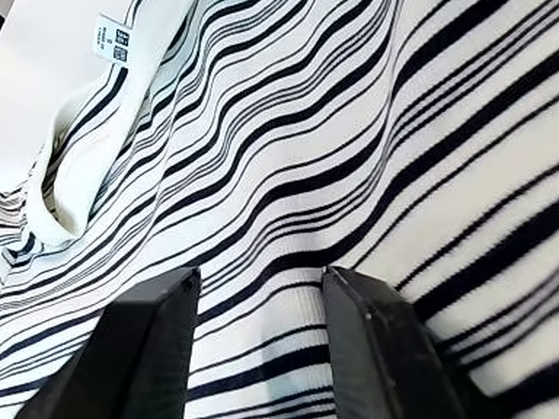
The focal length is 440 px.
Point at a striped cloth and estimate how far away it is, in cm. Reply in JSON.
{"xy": [462, 98], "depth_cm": 9.0}
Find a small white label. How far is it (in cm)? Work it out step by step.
Location: (112, 37)
Endpoints: (109, 61), (113, 21)
Apparent size = √((113 - 109)² + (61 - 21)²) = 40 px
True size ≈ 2.2 cm
Distance = focal length · true size / apparent size = 440 · 2.2 / 40 = 24.2 cm
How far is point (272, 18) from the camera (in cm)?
15.9
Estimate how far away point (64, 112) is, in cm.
26.9
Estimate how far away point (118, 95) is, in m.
0.24
